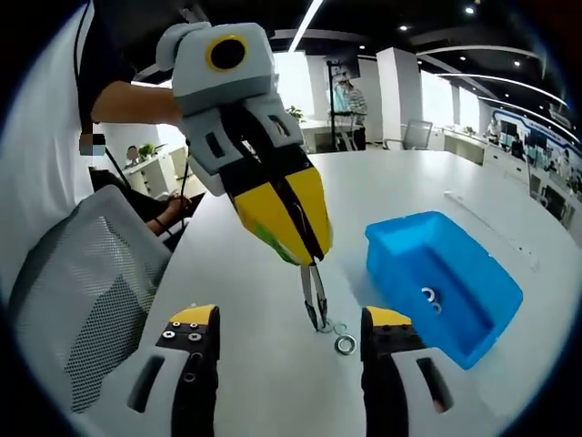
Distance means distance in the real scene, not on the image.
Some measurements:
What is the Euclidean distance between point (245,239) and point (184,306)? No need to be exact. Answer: 135 mm
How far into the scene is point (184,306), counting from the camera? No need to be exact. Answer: 180 mm
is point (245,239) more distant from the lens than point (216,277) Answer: Yes
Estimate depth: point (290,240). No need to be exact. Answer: 92 mm
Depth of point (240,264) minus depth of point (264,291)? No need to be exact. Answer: 39 mm
